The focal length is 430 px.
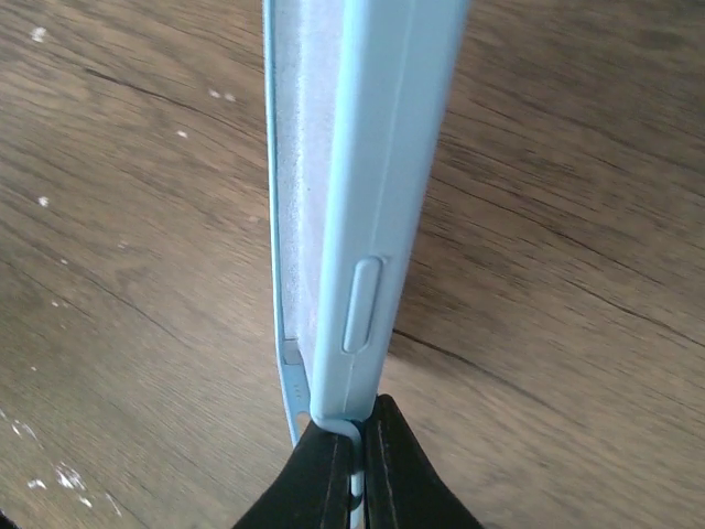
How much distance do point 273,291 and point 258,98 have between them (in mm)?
80

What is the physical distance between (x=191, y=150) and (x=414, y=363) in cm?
13.4

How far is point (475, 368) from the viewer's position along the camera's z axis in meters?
0.157

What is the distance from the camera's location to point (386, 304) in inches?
2.51

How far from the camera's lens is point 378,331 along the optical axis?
6.7 cm

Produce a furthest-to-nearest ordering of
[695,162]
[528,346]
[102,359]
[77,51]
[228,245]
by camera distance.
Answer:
[102,359] → [77,51] → [228,245] → [528,346] → [695,162]

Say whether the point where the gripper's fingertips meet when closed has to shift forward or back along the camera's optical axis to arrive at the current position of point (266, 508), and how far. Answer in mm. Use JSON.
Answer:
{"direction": "back", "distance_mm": 43}

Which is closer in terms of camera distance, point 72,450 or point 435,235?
point 435,235

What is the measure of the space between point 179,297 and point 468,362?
0.137 meters

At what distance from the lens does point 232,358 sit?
19.9cm

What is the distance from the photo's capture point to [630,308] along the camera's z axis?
135 mm

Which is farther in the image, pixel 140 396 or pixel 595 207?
pixel 140 396

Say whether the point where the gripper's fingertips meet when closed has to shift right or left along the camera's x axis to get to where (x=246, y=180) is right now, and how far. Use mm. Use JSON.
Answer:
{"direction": "left", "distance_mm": 46}

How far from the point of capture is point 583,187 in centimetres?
13.6

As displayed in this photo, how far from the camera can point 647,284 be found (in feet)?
0.436

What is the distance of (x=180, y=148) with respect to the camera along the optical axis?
195 mm

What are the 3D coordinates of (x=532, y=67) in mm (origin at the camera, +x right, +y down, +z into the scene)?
(59, -63, 137)

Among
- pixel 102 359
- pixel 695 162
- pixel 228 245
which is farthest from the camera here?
pixel 102 359

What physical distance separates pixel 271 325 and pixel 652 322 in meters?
0.141

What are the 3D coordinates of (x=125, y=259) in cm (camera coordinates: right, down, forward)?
(-11.5, -0.3, 21.7)

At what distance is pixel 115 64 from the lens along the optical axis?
203 millimetres

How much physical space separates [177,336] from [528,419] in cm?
16.0

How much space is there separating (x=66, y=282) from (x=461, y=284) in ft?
0.704

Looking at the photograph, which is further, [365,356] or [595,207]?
[595,207]

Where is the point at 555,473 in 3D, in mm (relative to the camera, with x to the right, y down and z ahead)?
(73, 74, 150)

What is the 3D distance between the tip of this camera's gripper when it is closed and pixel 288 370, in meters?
0.090

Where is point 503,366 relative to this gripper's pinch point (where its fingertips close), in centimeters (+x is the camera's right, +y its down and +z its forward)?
(5.3, 0.2, 5.7)
